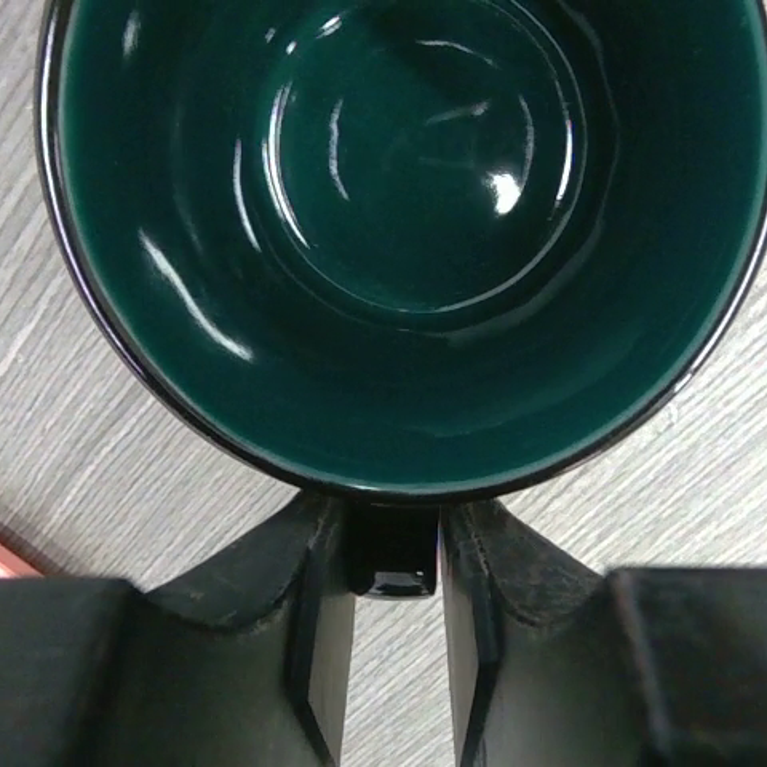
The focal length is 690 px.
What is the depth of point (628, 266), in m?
0.116
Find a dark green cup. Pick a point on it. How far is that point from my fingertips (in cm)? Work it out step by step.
Where the fingertips would meet: at (397, 471), depth ≈ 14.9 cm
Dark green cup: at (411, 206), depth ≈ 16.1 cm
Ahead = object depth − fingertip depth = 16.1 − 14.9 = 1.2 cm
Right of the fingertips ≈ 0.3 cm
Down from the fingertips ≈ -6.0 cm
Total distance = √(ahead² + right² + down²) = √(1.2² + 0.3² + (-6.0)²) = 6.1 cm
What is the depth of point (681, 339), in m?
0.090
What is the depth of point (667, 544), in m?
0.204
